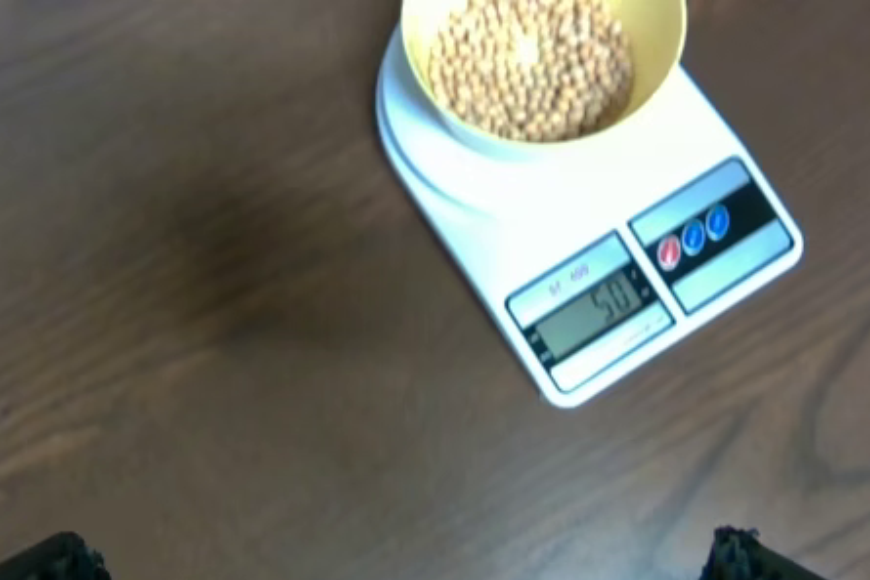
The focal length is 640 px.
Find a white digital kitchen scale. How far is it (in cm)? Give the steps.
Pixel: (612, 243)
Opposite edges: (447, 247), (694, 84)
Apparent span = √((694 − 447)² + (247 − 84)²) = 296 px
True span ≈ 15.2 cm
Distance from the camera = focal length × true span ÷ apparent span = 640 × 15.2 ÷ 296 = 32.9 cm
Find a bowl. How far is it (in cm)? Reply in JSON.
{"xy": [665, 30], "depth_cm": 27.4}
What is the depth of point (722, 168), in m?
0.316
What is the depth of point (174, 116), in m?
0.359
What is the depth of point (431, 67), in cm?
29.8
